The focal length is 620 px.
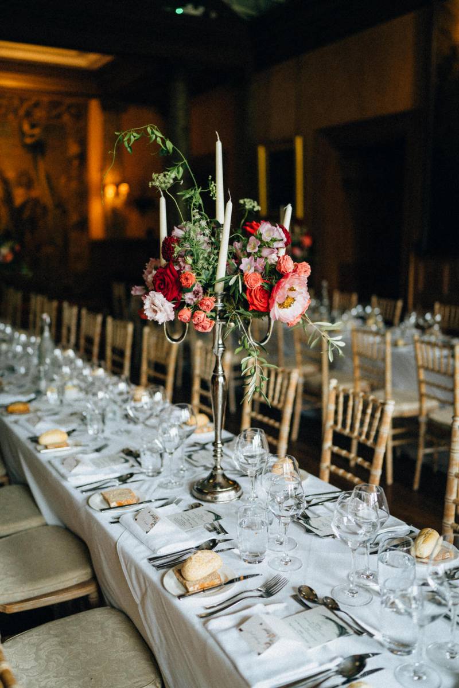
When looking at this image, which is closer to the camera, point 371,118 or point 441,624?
point 441,624

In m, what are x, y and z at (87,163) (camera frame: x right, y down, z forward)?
(-2.46, -3.13, 10.73)

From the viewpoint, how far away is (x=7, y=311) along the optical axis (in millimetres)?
9539

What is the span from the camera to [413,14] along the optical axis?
642cm

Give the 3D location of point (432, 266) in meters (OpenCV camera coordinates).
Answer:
(2.17, -0.83, 6.62)

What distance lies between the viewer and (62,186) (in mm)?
10688

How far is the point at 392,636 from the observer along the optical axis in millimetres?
1270

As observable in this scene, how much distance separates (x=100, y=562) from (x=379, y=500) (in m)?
0.93

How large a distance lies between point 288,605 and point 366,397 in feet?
3.65

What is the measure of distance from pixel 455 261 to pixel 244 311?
5081 mm

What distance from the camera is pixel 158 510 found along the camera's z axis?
6.40 feet

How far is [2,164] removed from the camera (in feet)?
33.3

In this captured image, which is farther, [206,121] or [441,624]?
[206,121]

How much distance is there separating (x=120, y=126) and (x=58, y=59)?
146 centimetres

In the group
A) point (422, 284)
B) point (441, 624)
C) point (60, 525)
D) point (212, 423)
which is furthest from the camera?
point (422, 284)

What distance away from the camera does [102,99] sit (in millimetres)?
10633

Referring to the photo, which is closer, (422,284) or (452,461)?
(452,461)

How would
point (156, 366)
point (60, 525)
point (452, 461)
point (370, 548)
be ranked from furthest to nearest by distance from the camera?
point (156, 366)
point (60, 525)
point (452, 461)
point (370, 548)

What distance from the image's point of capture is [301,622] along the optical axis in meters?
1.35

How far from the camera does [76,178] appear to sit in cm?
1077

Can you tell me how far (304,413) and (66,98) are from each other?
7.52m

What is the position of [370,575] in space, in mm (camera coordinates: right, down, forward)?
(359, 587, 1570)

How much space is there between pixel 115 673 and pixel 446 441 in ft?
10.3
